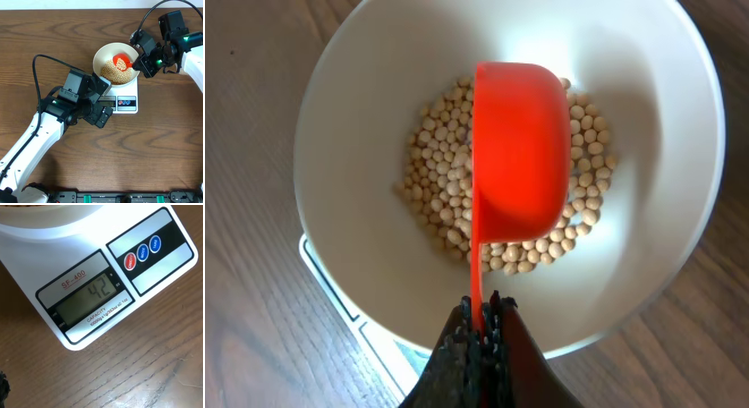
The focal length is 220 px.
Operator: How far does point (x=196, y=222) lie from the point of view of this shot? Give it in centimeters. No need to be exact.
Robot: around 23 cm
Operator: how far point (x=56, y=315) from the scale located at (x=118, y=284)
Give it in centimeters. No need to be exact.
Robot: around 6 cm
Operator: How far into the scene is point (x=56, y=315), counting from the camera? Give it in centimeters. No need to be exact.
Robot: around 19 cm
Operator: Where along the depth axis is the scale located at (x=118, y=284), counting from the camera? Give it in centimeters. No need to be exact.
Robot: around 20 cm
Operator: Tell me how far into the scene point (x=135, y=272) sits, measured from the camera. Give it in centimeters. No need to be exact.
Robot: around 20 cm
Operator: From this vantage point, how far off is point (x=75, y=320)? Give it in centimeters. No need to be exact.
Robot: around 19 cm
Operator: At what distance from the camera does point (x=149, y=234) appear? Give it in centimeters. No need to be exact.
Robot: around 20 cm
